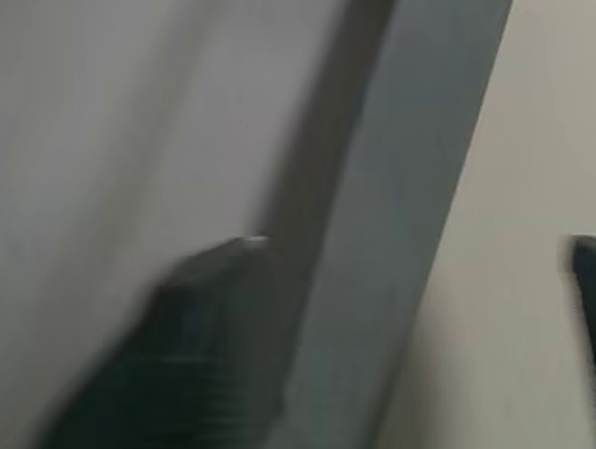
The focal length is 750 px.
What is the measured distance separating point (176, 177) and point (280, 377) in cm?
6.9

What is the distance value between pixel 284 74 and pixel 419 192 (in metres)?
0.053

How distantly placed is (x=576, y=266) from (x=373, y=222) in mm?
29

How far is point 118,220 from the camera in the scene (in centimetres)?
15.5

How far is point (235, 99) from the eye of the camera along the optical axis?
0.516 ft

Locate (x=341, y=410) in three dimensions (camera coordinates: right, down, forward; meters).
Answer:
(0.006, 0.026, 0.105)

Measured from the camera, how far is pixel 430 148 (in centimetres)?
11.9

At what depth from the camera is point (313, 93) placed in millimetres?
152

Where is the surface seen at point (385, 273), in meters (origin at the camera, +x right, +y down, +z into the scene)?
(0.013, 0.007, 0.110)

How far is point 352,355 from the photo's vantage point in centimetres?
10.6

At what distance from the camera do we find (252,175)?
148mm

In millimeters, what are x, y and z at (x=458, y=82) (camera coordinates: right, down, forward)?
(28, -24, 126)

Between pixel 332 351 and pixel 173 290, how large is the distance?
0.088ft

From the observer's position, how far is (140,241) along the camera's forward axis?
152 mm

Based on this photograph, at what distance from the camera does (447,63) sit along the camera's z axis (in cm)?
12.4

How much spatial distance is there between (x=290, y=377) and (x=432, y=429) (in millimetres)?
38

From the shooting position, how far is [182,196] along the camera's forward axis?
15.3 cm
